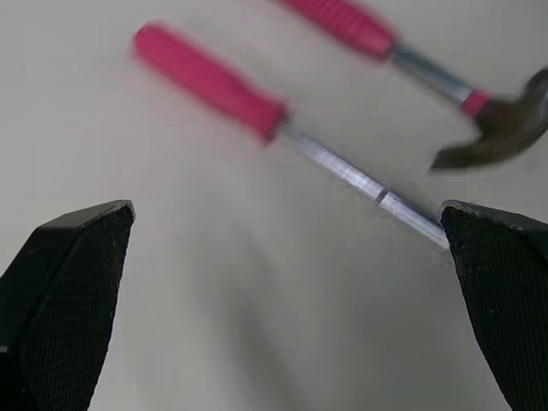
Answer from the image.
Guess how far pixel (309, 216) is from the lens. 0.185 m
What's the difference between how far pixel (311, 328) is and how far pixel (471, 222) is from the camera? 0.073 m
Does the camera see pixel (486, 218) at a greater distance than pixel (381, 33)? nope
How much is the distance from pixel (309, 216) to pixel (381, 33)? 0.097 m
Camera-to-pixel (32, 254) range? 0.065 m
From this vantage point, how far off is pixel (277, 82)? 0.211 m
